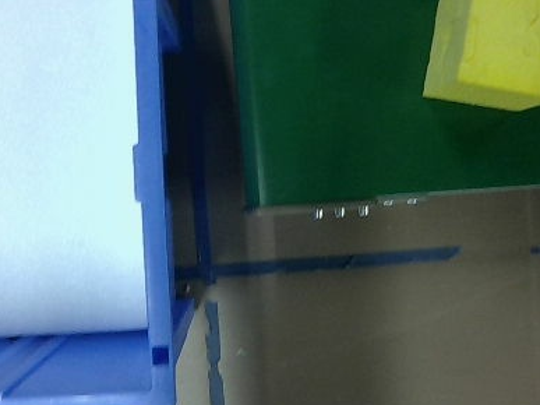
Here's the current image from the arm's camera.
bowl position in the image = not visible
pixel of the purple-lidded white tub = not in view
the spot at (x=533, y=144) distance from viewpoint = 0.40 m
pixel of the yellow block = (x=505, y=39)
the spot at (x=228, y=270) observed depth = 0.47 m
